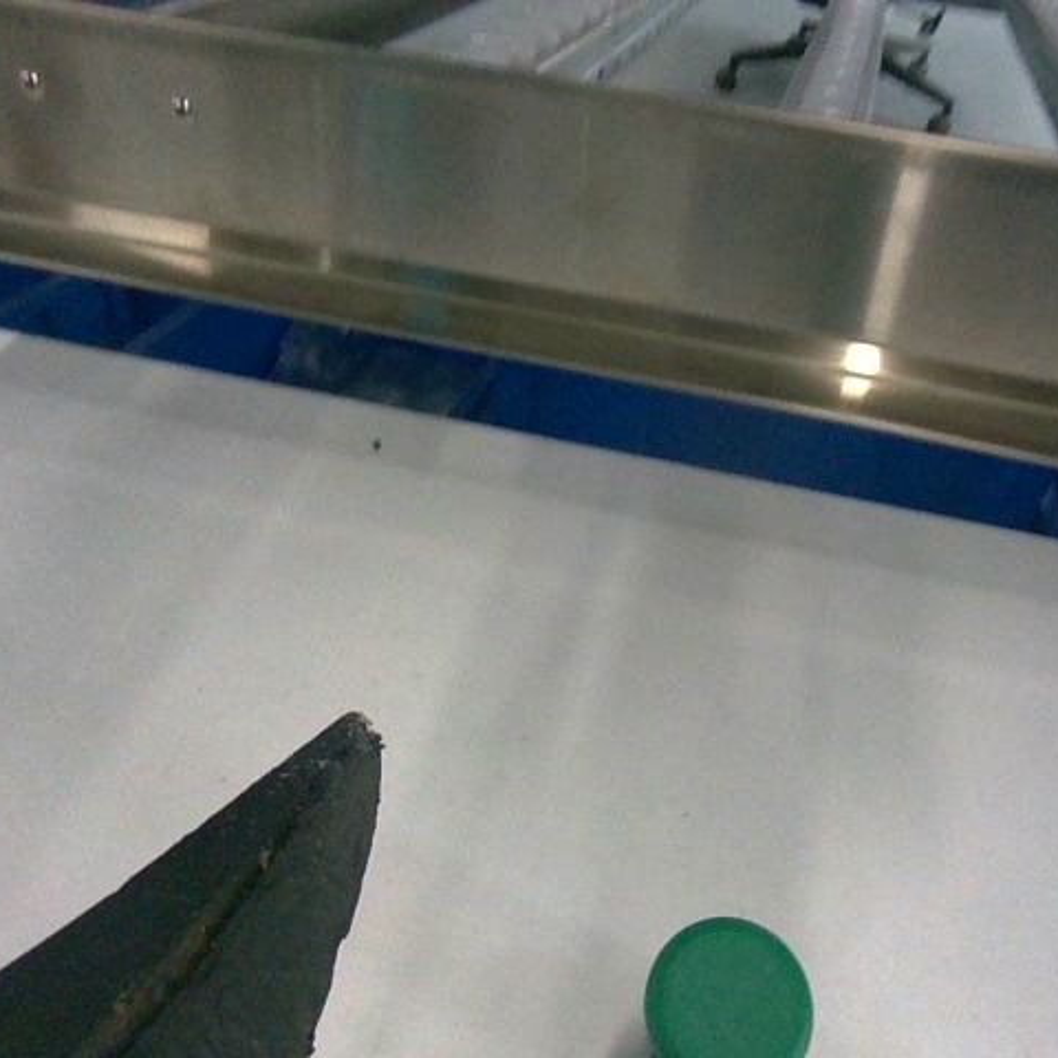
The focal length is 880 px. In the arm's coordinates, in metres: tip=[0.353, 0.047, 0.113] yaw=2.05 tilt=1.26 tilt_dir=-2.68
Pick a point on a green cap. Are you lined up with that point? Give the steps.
Green cap: at (728, 988)
Where the gripper would land if lowered vertically: (678, 1016)
Gap right in the image: about 0.011 m
Gap up in the image: about 0.006 m
Image right, in the arm's axes = (cos(yaw), sin(yaw)) = (cos(2.05), sin(2.05)) = (-0.461, 0.887)
Image up, in the arm's axes = (-sin(yaw), cos(yaw)) = (-0.887, -0.461)
Move = gap right * image right + gap up * image up = 0.011 * (-0.461, 0.887) + 0.006 * (-0.887, -0.461) = (-0.010, 0.007) m
Target = tip + move = (0.353, 0.047) + (-0.010, 0.007) = (0.343, 0.054) m
Distance to move = sqrt((-0.010)^2 + 0.007^2) = 0.012 m
Lined up (within 0.02 m)? 0.012 < 0.02, so yes
